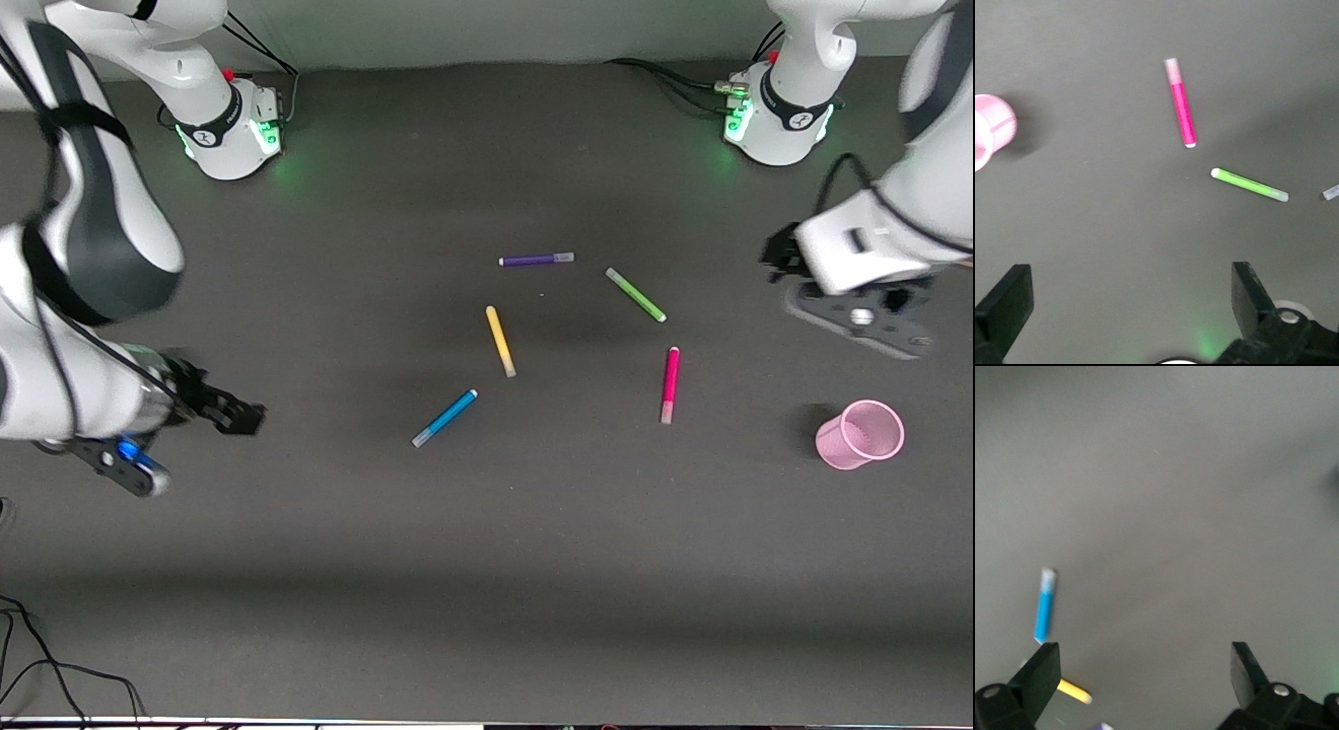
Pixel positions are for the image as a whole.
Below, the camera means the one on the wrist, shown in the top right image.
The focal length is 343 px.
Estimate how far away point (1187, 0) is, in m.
0.460
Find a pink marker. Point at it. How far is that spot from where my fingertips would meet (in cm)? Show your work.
Where the fingertips would meet: at (1133, 285), depth ≈ 16.4 cm
Pink marker: at (1179, 101), depth ≈ 49.2 cm
Forward = object depth − fingertip depth = 49.2 − 16.4 = 32.8 cm
Right of the fingertips ≈ 4.5 cm
Down from the fingertips ≈ -14.1 cm
Straight-line distance = √(forward² + right² + down²) = √(32.8² + 4.5² + (-14.1)²) = 36.0 cm
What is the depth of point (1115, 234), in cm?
55.9
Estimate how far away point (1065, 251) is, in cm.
56.5
